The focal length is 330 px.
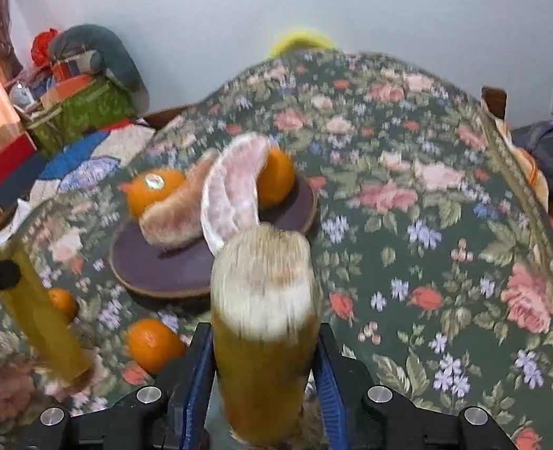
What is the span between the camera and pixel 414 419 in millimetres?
63

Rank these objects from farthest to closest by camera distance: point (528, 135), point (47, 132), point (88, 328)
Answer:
1. point (47, 132)
2. point (528, 135)
3. point (88, 328)

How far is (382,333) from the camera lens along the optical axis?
19.4 centimetres

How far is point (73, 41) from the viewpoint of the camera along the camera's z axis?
1.283m

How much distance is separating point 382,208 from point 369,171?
0.076 m

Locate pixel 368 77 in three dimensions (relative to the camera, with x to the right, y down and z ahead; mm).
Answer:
(163, -261, 522)

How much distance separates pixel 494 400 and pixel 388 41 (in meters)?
1.427

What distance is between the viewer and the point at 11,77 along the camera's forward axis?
138.2 centimetres

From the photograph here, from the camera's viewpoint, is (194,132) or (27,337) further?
(194,132)

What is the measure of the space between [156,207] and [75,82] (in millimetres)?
1567

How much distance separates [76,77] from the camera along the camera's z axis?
133.2cm

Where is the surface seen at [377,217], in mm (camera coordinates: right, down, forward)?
(86, -7, 272)

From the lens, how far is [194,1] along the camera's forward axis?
1.240 meters

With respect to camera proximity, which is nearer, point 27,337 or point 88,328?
point 27,337

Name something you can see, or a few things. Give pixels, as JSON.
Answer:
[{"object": "backpack", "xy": [550, 147]}]

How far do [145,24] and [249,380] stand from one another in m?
1.786

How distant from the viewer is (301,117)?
0.462 m

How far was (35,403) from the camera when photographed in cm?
17.2
